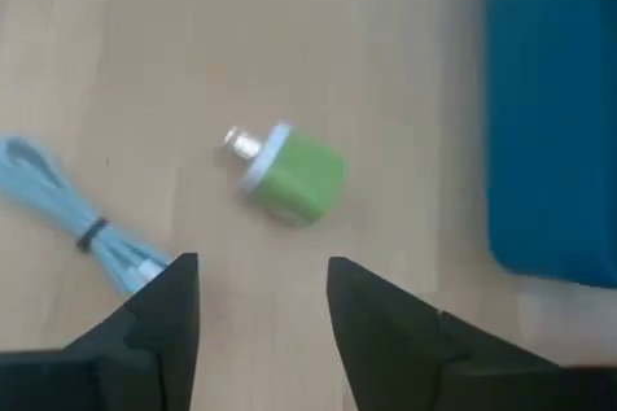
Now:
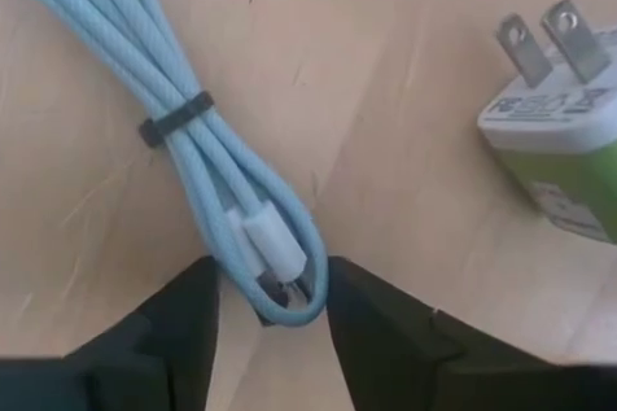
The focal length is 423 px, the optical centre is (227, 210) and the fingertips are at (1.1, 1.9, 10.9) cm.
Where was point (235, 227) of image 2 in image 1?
[134, 274]
